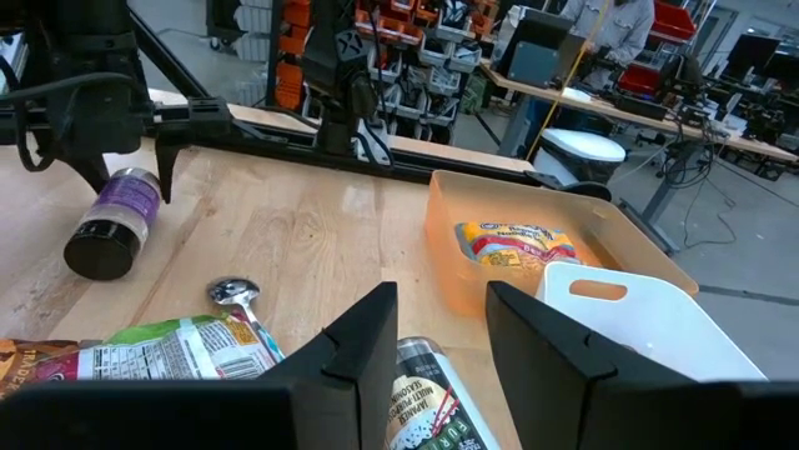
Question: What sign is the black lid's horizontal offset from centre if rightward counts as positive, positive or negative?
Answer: negative

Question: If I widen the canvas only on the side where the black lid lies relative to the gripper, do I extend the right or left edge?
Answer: left

